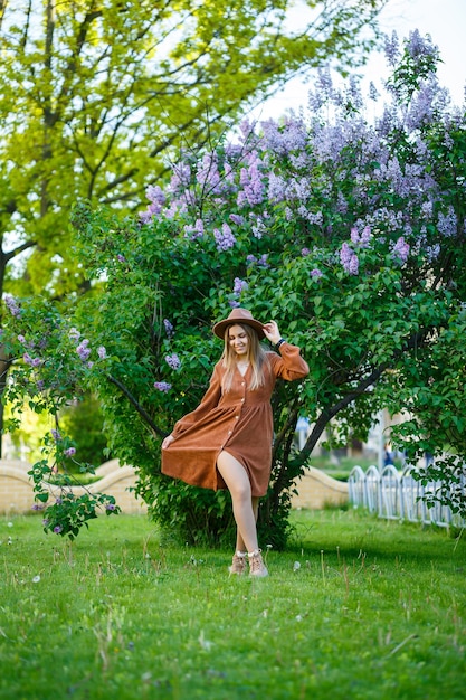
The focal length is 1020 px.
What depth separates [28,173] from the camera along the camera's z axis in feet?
48.2

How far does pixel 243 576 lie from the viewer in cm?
641

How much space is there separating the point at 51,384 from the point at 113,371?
587 mm

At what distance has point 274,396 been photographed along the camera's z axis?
8758mm

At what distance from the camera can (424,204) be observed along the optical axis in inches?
312

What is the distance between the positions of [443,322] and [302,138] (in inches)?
73.6

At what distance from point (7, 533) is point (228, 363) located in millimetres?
5501

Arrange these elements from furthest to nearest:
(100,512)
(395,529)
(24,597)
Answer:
(100,512)
(395,529)
(24,597)

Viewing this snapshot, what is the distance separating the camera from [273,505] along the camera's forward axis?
8.89 m

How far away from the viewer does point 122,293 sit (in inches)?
329

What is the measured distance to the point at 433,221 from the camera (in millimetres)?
8266

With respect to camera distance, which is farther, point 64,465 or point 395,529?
point 395,529

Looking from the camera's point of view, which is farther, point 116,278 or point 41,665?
point 116,278

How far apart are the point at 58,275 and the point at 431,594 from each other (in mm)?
11104

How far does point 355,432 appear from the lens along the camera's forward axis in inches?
416

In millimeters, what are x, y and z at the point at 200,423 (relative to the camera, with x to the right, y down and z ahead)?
(-219, 495, 6930)

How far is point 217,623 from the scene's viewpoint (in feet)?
15.9

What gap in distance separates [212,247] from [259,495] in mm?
2582

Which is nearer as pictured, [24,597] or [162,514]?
[24,597]

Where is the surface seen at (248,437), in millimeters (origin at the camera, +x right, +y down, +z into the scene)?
(102, 574, 6703)

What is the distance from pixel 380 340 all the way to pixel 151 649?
3619 millimetres

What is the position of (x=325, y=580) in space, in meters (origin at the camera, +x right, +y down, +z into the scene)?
(0.56, 1.40, 6.20)

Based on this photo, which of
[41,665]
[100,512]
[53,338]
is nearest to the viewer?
[41,665]
